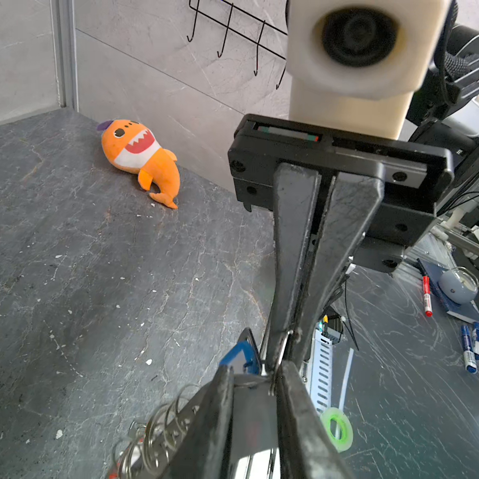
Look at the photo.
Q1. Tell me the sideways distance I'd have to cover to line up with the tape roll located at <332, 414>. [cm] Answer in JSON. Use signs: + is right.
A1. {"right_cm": 12.1}

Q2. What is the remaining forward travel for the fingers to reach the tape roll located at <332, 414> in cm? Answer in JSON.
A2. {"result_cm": 18.6}

